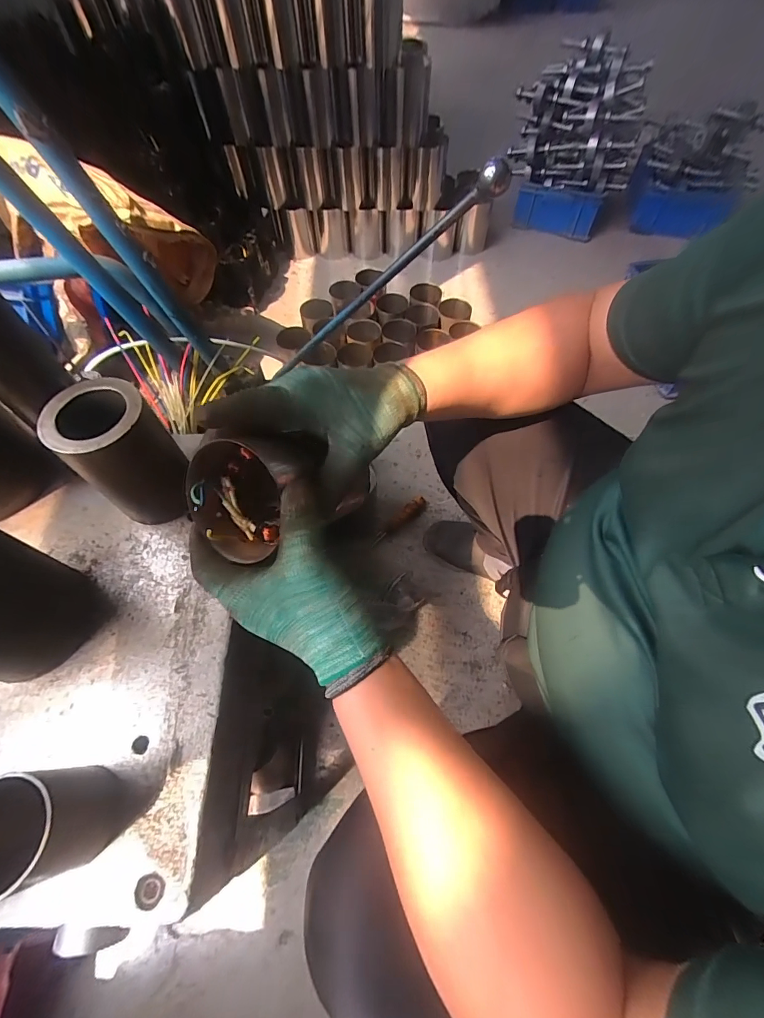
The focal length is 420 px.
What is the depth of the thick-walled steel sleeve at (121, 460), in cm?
42.8
